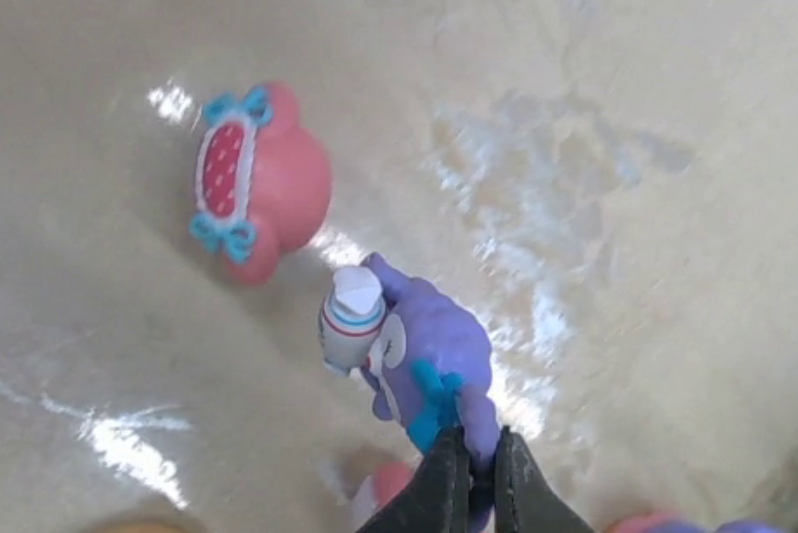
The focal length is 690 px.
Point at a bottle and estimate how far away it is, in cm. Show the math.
Position in the image: (354, 308)
Endpoints: (322, 309), (378, 330)
Size in the image = sqrt((378 - 322)**2 + (330 - 309)**2) = 60 px
Physical size ~ 1.6 cm
Depth = focal length * physical size / size in the image = 690 * 1.6 / 60 = 18.4 cm
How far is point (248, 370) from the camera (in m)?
0.240
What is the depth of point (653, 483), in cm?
30.6
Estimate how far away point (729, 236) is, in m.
0.307
